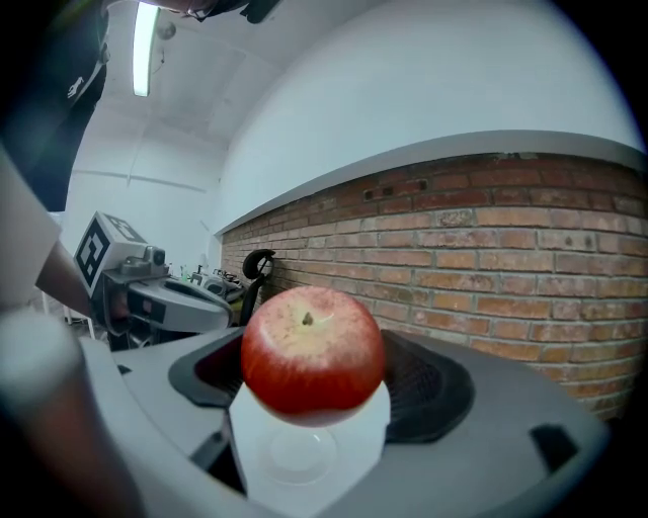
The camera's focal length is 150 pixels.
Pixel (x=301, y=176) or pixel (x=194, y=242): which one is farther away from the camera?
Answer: Pixel (x=194, y=242).
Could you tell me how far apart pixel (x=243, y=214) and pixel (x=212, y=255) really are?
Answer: 138.2 cm.
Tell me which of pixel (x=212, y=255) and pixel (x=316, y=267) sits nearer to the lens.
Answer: Pixel (x=316, y=267).
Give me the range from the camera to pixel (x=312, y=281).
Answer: 72.1 cm.
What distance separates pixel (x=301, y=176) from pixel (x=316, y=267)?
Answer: 41.0 cm.
